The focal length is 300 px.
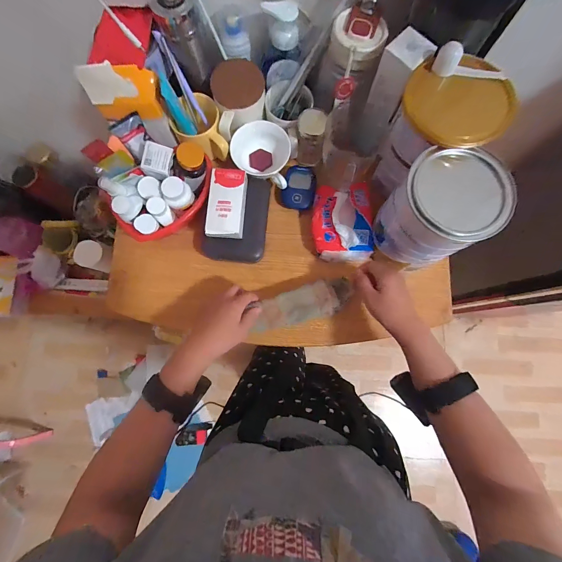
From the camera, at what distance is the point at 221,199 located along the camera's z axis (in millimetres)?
467

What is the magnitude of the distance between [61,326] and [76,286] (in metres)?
0.48

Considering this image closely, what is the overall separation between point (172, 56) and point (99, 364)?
4.147 feet

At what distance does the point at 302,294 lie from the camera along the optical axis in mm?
481

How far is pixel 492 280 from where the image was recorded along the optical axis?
831 millimetres

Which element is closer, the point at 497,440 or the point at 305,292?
the point at 497,440

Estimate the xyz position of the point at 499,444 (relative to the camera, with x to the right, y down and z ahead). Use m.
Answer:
(0.231, 0.172, 0.313)

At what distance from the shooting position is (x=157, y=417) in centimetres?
36.7

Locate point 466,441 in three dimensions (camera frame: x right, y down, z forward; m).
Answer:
(0.208, 0.179, 0.330)

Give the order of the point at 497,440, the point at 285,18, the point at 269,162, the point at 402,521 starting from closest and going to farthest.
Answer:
the point at 402,521, the point at 497,440, the point at 285,18, the point at 269,162

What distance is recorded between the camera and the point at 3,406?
1.22 m

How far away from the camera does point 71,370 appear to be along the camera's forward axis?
4.143ft

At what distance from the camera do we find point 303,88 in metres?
0.51

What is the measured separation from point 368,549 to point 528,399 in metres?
1.46

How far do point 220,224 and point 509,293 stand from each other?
79.4 cm

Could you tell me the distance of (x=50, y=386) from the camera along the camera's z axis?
1236 mm

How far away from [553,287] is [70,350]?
1.66 metres

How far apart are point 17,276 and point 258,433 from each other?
0.89 m

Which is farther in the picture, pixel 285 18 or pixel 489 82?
pixel 285 18

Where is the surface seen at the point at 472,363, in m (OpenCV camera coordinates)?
(0.816, 0.351, 1.262)

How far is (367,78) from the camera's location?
0.44 metres

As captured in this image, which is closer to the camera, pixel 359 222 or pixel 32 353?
pixel 359 222

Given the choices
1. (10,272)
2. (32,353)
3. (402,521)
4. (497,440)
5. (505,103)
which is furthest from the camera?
(32,353)
